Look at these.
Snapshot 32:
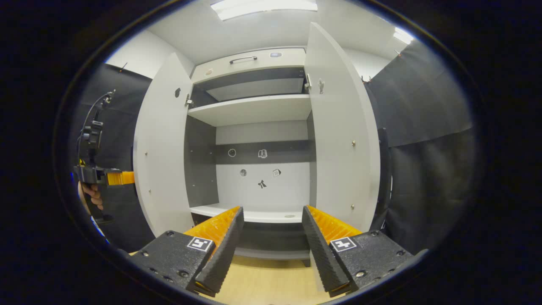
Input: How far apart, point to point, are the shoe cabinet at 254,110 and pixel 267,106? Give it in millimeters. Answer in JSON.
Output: {"answer_mm": 47}
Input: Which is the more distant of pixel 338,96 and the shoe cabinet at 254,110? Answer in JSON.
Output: {"answer": "shoe cabinet at 254,110"}
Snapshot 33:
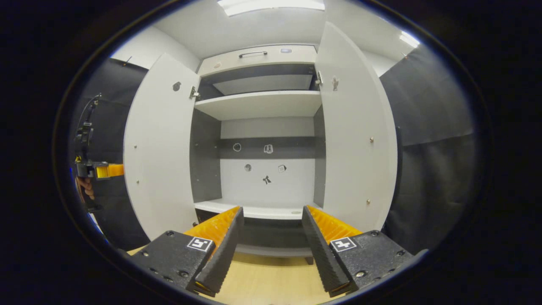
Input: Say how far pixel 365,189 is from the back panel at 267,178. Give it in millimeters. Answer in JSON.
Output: {"answer_mm": 378}
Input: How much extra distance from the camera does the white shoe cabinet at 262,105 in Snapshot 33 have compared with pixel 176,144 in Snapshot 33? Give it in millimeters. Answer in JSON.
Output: {"answer_mm": 90}
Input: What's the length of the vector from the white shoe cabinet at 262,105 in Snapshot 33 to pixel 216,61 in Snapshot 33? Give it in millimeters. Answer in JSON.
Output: {"answer_mm": 236}
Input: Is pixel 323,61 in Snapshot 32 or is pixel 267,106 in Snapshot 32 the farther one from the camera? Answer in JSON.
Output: {"answer": "pixel 267,106 in Snapshot 32"}
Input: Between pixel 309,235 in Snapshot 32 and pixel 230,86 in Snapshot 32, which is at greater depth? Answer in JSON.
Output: {"answer": "pixel 230,86 in Snapshot 32"}
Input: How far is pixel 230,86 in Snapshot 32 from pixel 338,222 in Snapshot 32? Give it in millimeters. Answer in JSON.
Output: {"answer_mm": 491}
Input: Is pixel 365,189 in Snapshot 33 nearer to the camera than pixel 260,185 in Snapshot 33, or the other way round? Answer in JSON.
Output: {"answer": "pixel 365,189 in Snapshot 33"}
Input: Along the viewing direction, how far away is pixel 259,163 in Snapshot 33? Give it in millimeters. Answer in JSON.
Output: {"answer_mm": 482}
